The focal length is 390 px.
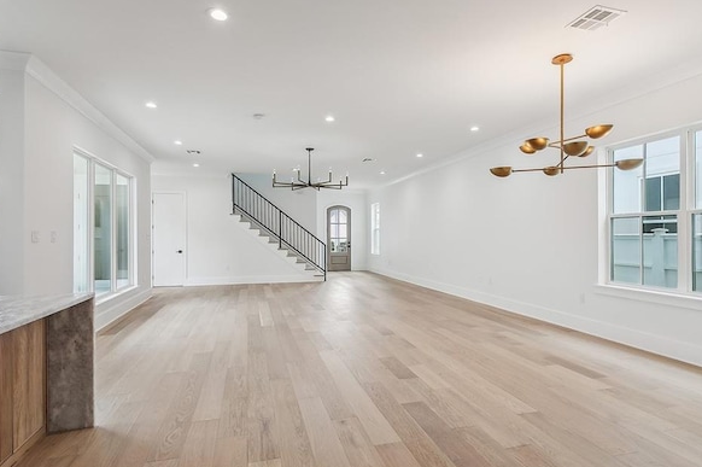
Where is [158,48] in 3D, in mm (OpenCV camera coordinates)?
(-1676, -1608, 3361)

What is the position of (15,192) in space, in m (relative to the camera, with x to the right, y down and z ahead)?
(-3.08, -0.38, 3.54)

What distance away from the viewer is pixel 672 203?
13.8 feet

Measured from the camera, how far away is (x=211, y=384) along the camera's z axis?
3.36 m

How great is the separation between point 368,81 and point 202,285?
775 centimetres

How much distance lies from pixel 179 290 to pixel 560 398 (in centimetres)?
847

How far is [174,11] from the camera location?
9.16ft

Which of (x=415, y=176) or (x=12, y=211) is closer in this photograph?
(x=12, y=211)

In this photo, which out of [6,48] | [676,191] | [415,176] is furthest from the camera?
[415,176]

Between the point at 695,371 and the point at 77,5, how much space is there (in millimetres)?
6007

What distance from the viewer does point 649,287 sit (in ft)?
14.4

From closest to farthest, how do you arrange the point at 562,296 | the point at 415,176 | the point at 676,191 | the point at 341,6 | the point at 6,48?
the point at 341,6, the point at 6,48, the point at 676,191, the point at 562,296, the point at 415,176

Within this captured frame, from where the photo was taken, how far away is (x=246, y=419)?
8.95 feet

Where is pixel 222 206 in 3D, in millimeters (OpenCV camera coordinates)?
(-3408, -705, 10273)

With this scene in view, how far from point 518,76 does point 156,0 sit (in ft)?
11.0

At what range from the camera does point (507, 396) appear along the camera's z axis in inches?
122

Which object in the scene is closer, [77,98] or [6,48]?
[6,48]

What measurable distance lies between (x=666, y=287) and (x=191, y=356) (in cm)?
519

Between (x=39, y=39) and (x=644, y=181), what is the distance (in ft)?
20.5

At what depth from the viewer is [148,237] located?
25.8 feet

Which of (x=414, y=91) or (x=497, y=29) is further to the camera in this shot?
(x=414, y=91)

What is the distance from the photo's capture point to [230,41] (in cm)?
324

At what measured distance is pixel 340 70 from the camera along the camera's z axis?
3.83 m
